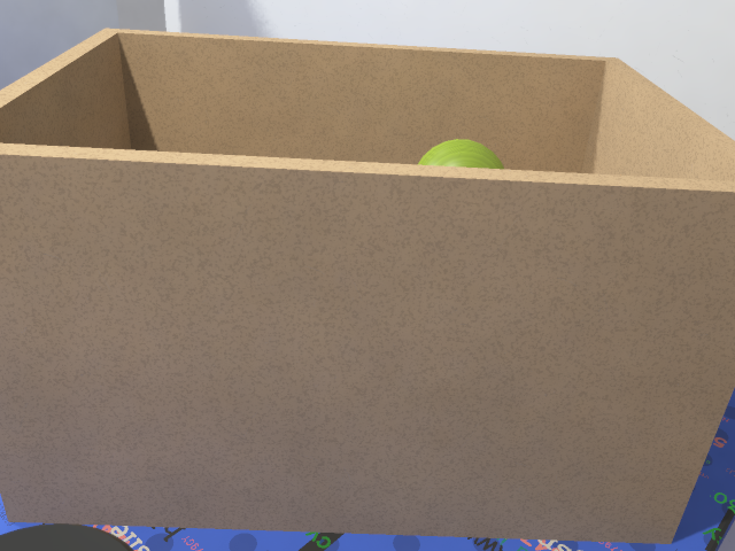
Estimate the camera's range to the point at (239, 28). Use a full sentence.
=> The point at (239, 28) lies at roughly 1167 millimeters from the camera.
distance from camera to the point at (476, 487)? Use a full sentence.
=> The z-distance from the camera to the point at (476, 487) is 381 millimeters.
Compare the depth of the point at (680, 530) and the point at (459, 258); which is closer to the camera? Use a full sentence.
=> Of the point at (680, 530) and the point at (459, 258), nearest the camera position is the point at (459, 258).
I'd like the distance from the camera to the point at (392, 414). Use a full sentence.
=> The point at (392, 414) lies at roughly 355 millimeters from the camera.
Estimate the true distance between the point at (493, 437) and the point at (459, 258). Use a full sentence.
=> The point at (493, 437) and the point at (459, 258) sit about 109 millimeters from each other.
